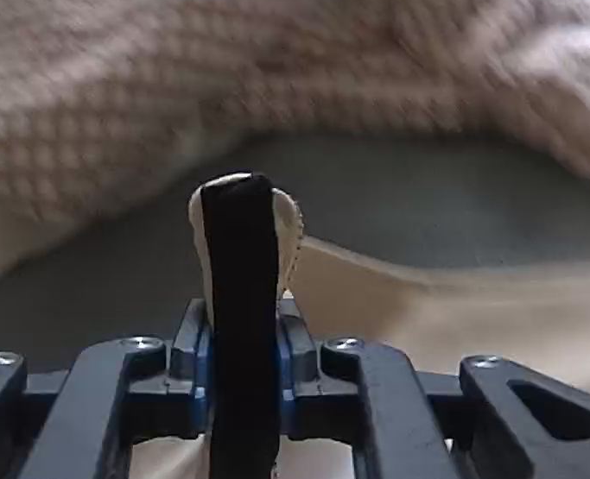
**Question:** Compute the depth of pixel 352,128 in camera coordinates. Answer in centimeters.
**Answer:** Roughly 31 centimeters from the viewpoint.

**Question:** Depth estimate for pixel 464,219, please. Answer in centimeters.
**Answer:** It's roughly 25 centimeters from the lens.

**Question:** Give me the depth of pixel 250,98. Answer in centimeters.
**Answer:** About 32 centimeters.

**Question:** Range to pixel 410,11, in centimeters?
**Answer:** 31 centimeters from the camera.

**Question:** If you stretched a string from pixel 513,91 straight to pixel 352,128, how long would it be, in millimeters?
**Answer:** It's about 87 millimeters.

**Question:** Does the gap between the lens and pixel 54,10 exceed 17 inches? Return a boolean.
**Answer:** False

